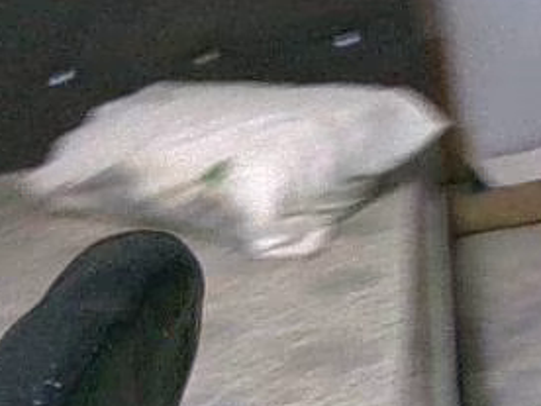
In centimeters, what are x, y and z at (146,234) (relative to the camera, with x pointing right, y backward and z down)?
(-1.5, -10.1, 0.4)

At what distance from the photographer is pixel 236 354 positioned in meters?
0.865

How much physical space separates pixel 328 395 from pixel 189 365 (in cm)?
68.0

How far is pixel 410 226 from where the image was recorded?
3.404 ft

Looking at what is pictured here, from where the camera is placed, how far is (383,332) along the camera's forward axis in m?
0.837

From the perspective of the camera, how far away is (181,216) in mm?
1166

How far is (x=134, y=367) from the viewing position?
82 millimetres

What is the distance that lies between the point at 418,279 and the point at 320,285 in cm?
11.8

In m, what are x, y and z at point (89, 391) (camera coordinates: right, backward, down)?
(-0.015, -0.071, 0.016)

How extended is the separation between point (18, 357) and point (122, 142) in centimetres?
119.7

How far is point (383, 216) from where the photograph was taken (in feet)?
3.539

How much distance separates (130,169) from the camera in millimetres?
1209

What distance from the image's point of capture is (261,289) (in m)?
0.981

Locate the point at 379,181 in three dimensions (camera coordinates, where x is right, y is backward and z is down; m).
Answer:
(0.160, -1.167, -0.031)

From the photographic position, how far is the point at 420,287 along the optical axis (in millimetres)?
941
